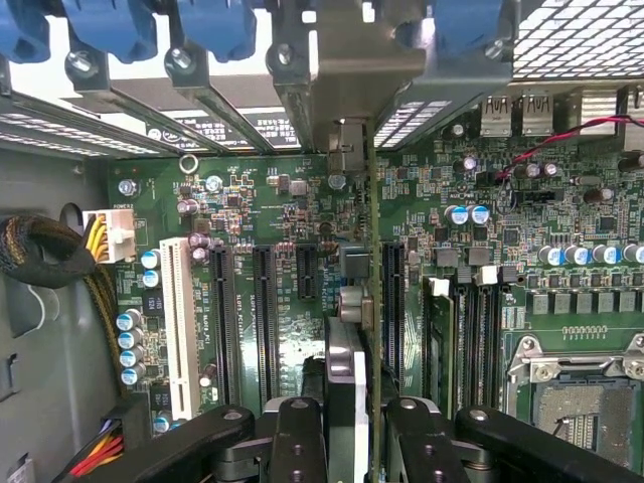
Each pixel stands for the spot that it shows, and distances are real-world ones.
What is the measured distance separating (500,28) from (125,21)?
0.07 meters

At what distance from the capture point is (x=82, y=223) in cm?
18.1

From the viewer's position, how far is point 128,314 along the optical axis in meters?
0.19

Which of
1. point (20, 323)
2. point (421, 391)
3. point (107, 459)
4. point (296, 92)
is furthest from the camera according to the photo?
point (421, 391)

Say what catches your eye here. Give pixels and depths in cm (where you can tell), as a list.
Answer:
- gpu [344,382]
- blue clips [216,24]: 6.6 cm
- motherboard [273,201]: 18.8 cm

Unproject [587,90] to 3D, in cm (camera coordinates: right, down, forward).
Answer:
(10.4, -6.1, 15.3)

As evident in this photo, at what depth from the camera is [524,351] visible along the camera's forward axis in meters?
0.19

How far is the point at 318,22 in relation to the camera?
0.244ft

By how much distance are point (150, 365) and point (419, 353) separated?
13.3cm

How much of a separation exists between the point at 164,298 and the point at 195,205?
0.149 feet

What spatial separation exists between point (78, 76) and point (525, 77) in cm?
14.2

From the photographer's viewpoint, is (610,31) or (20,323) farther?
(20,323)

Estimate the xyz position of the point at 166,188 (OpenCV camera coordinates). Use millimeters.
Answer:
(-73, -27, 187)

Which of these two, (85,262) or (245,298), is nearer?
(85,262)

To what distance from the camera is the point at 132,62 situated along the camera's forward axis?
7.5 cm

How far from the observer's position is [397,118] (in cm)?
10.9

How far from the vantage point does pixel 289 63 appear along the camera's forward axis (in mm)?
78

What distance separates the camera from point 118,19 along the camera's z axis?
0.07 metres
